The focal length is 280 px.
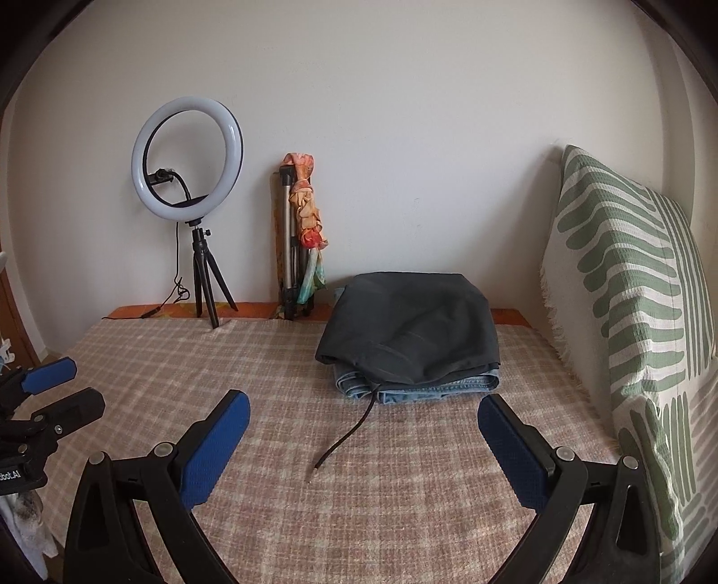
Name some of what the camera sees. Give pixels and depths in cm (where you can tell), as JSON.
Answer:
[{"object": "orange cloth", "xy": [307, 213], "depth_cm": 45.4}, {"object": "black drawstring", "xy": [348, 434], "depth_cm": 31.2}, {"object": "small tripod", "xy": [188, 157], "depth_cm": 43.7}, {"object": "green striped pillow", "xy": [628, 306]}]

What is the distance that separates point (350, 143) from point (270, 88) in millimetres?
204

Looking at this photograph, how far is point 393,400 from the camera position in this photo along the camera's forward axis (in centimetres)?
36.1

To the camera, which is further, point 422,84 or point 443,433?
point 422,84

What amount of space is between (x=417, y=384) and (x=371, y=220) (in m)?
0.331

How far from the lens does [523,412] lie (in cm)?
33.1

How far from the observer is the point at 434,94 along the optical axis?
390 millimetres

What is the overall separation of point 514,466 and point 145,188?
2.083 ft

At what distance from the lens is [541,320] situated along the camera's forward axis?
565 millimetres

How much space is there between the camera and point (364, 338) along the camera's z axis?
1.203 feet

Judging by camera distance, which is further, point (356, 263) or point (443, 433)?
point (356, 263)

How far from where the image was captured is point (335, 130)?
0.437m

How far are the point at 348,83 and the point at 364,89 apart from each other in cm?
3.2

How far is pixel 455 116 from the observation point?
1.344 ft

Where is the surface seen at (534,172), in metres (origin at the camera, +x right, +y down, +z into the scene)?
(0.360, -0.287, 0.443)

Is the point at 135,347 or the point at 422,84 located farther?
the point at 135,347

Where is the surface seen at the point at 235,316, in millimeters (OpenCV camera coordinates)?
(-277, 13, 563)

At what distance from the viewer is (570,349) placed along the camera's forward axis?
0.403 metres
